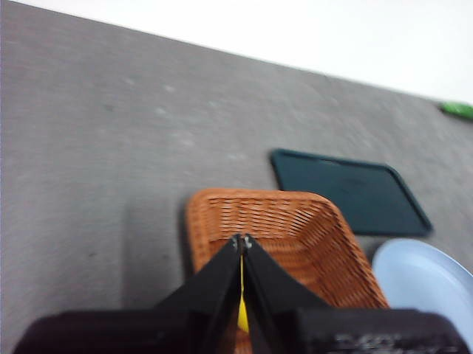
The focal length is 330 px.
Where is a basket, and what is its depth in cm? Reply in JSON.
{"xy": [299, 226], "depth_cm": 43.2}
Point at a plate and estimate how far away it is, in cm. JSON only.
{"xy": [419, 278], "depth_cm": 47.3}
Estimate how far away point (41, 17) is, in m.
0.60
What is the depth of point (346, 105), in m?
0.78
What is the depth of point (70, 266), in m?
0.33
